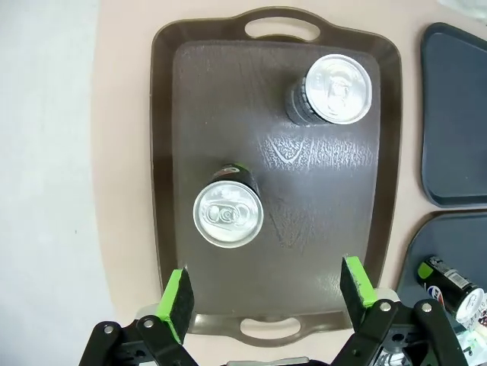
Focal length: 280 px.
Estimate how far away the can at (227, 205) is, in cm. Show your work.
Real size ≈ 5.2 cm
Edges: (207, 185), (256, 234)
Apparent size = √((256 − 207)² + (234 − 185)²) = 69 px
Depth = focal length × real size / apparent size = 280 × 5.2 / 69 = 21.1 cm
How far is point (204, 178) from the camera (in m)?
0.318
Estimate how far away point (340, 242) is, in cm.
33.6
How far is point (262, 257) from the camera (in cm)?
33.9
